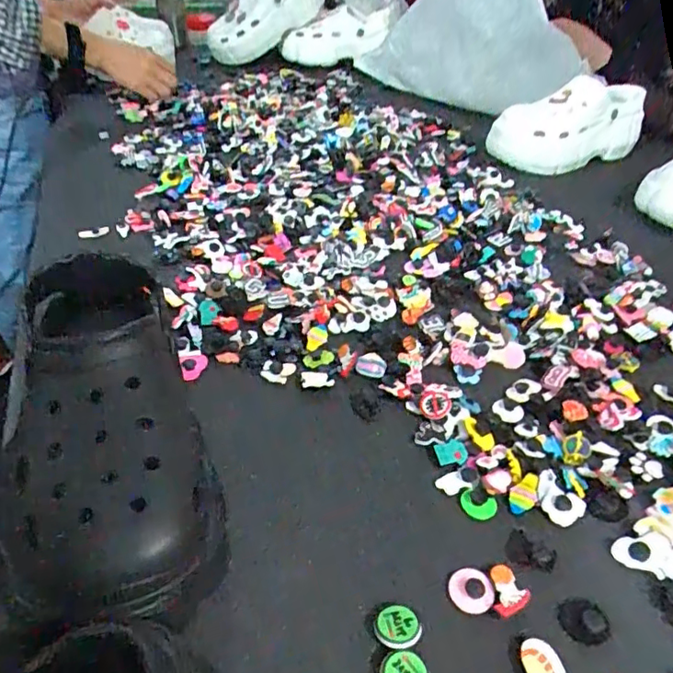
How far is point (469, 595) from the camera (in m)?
0.331
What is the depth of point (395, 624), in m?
0.310
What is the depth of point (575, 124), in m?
0.802
